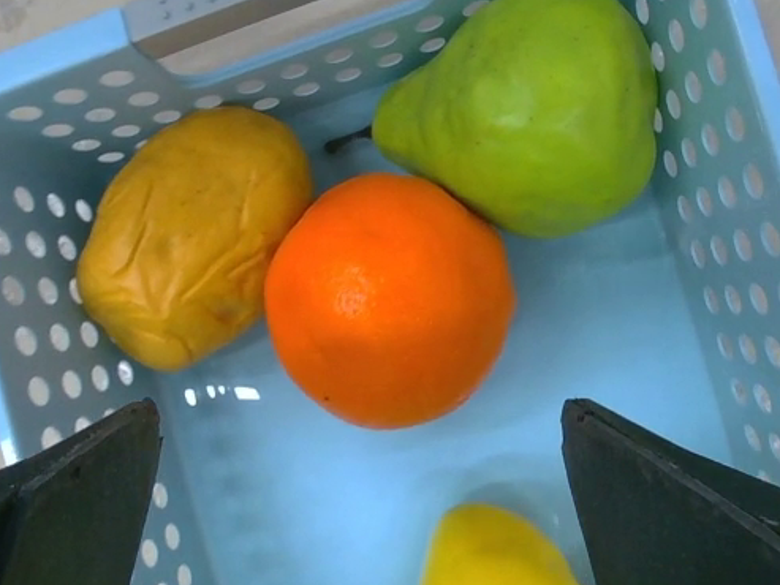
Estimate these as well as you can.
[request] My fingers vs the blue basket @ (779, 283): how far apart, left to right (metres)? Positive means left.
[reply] -0.103
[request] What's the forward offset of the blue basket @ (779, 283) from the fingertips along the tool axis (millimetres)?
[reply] 37
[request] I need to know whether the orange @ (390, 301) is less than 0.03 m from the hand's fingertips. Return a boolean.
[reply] False
